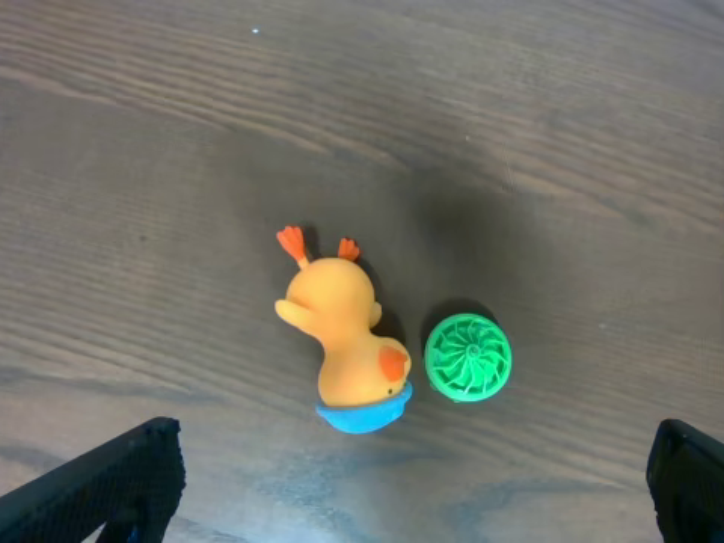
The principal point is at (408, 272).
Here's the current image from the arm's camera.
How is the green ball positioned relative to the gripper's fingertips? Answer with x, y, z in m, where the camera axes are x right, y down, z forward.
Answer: (0.035, 0.008, 0.191)
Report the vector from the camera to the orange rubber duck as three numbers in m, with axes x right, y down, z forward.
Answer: (-0.043, 0.020, 0.271)
